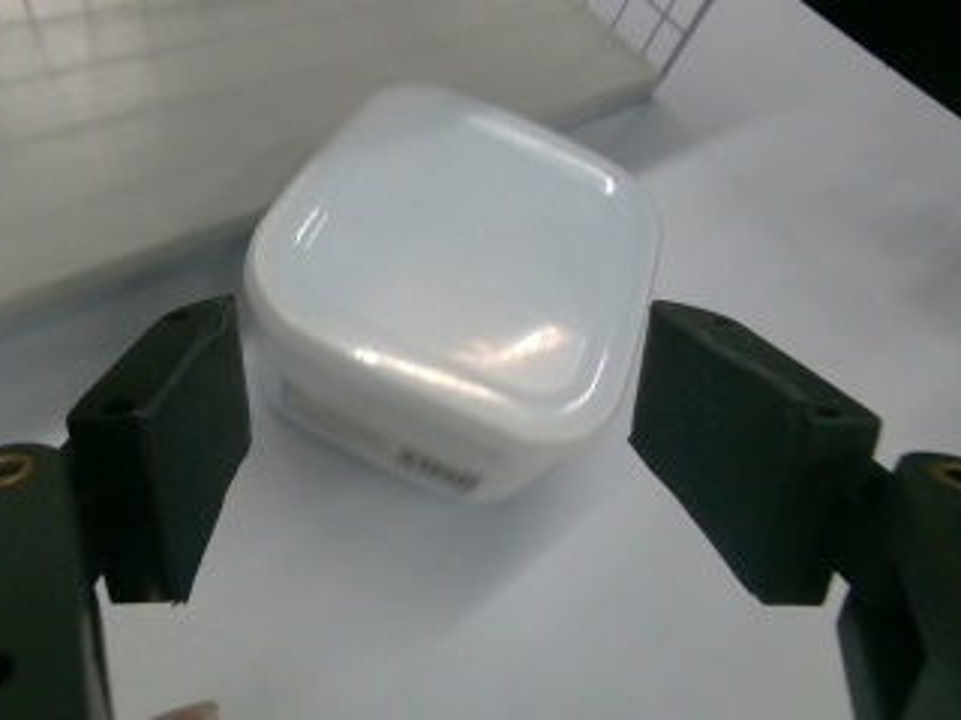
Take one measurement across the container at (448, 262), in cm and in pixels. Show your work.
True size ≈ 13.1 cm
Opposite edges: (370, 461), (529, 121)
Apparent size = √((529 - 370)² + (461 - 121)²) = 375 px
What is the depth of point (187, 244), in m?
0.236
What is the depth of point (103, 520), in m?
0.076
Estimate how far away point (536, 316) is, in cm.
18.4
